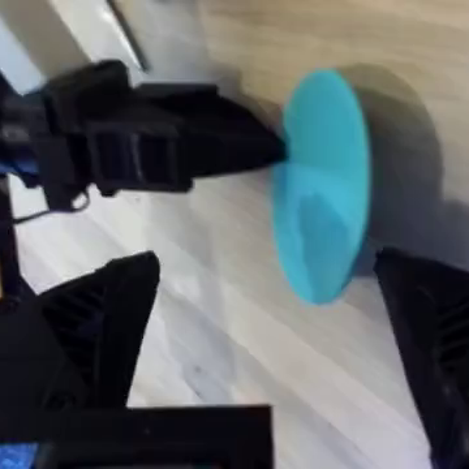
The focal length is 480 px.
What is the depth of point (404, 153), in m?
0.228
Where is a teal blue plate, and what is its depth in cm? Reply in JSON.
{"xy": [323, 176], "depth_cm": 22.9}
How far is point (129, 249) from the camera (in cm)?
47.0
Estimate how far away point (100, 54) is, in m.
0.419
